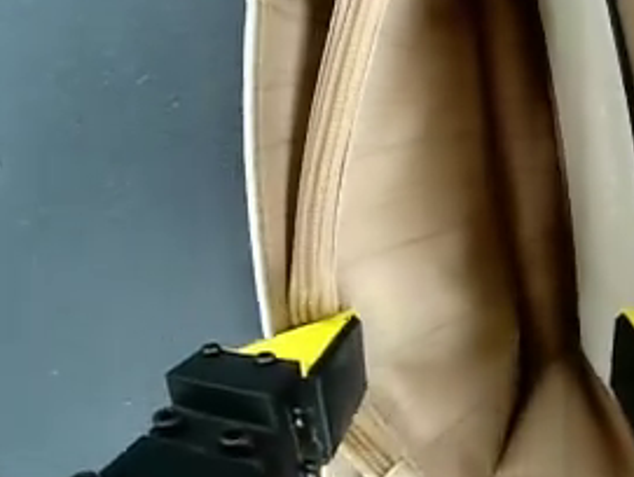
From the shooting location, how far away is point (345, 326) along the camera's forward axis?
10.6cm

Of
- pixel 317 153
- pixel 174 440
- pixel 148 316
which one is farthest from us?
pixel 148 316

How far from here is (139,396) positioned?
18.0 centimetres

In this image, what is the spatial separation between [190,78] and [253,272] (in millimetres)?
73

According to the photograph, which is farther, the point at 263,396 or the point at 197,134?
the point at 197,134

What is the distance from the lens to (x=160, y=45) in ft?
0.54

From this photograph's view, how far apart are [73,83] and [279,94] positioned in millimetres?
101

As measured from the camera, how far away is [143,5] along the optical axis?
6.32 inches

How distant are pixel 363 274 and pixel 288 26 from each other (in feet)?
0.19

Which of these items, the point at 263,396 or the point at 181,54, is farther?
the point at 181,54

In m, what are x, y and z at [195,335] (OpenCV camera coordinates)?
(-0.048, 0.037, 0.183)

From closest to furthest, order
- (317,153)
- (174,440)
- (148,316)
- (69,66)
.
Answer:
(174,440) → (317,153) → (69,66) → (148,316)

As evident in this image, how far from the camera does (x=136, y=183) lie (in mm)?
170

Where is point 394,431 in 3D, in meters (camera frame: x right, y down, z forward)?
(0.015, 0.048, 0.115)

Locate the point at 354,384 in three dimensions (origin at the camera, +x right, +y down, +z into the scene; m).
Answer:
(0.006, 0.032, 0.106)

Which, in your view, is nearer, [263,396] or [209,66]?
[263,396]

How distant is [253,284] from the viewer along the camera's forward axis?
0.611 feet

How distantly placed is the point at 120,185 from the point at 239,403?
0.11 m

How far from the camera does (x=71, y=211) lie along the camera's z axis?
0.543ft

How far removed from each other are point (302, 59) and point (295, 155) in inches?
0.85

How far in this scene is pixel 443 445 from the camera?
11.9 cm

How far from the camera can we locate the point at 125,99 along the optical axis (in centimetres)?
16.5
